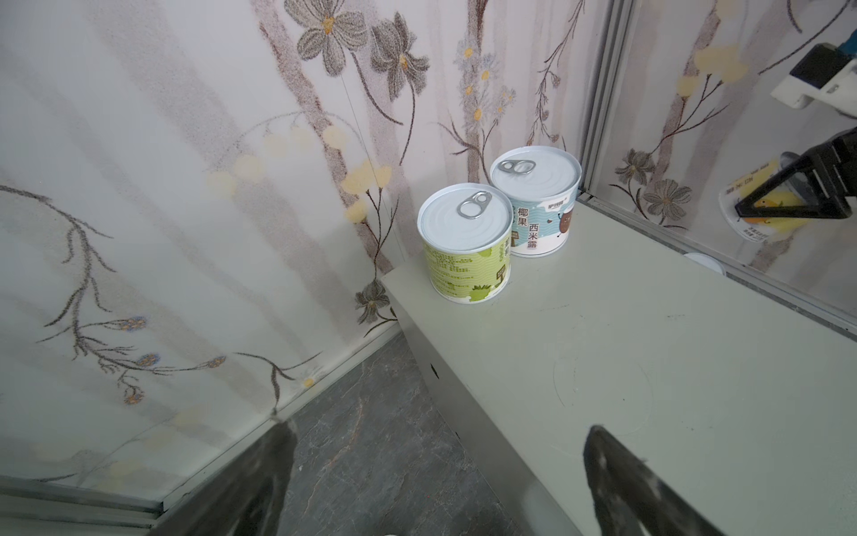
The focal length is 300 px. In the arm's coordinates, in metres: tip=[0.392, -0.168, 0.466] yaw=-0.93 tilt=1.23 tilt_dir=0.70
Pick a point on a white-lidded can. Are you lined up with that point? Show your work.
White-lidded can: at (465, 215)
Going straight down, the gripper lands at: (466, 498)
Gap right in the picture ≈ 0.017 m
Gap up in the picture ≈ 0.160 m
Picture right, in the arm's axes = (cos(yaw), sin(yaw)) = (cos(-0.93), sin(-0.93)) = (0.598, -0.802)
Picture up, in the arm's axes = (-sin(yaw), cos(yaw)) = (0.802, 0.598)
Move = gap right × picture right + gap up × picture up = 0.017 × (0.598, -0.802) + 0.160 × (0.802, 0.598) = (0.138, 0.082) m
Goal = tip + move = (0.392, -0.168) + (0.138, 0.082) = (0.530, -0.086) m
Distance to move = √(0.138² + 0.082²) = 0.161 m
Lined up (within 0.02 m)? 0.161 ≥ 0.02, so no
